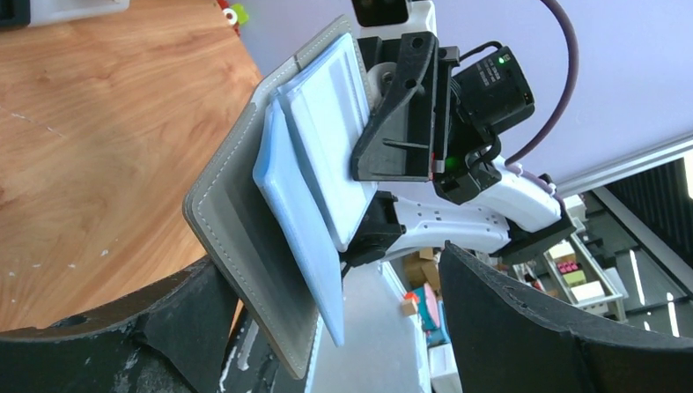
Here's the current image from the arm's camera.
Q: Checking: how far is the spot at 578,100 from my camera right now?
A: 69.8 cm, roughly.
Q: Is the spot at 175,344 further back in the scene than the spot at 357,94? Write 1 for yes and 0 for no.
A: 0
Q: The spot at 186,293 closer than the spot at 584,181? Write 1 for yes and 0 for no.
A: 1
